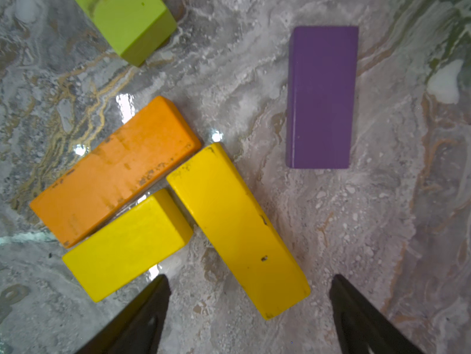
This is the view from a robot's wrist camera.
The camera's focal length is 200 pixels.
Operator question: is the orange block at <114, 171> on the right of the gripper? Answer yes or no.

No.

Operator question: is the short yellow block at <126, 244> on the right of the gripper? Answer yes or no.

No.

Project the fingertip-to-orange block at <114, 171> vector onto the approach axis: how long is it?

In the gripper's forward direction, the gap from the tips to the orange block at <114, 171> measures 1.0 in.

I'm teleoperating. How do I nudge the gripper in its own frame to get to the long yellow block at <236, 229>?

The move that takes the tool tip to the long yellow block at <236, 229>, in its own frame, is 0.2 in to the left, 0.7 in up and 0.6 in forward.

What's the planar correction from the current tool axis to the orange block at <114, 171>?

Aligning the claw with the orange block at <114, 171> in the tool frame takes 2.6 in to the left and 1.8 in up.

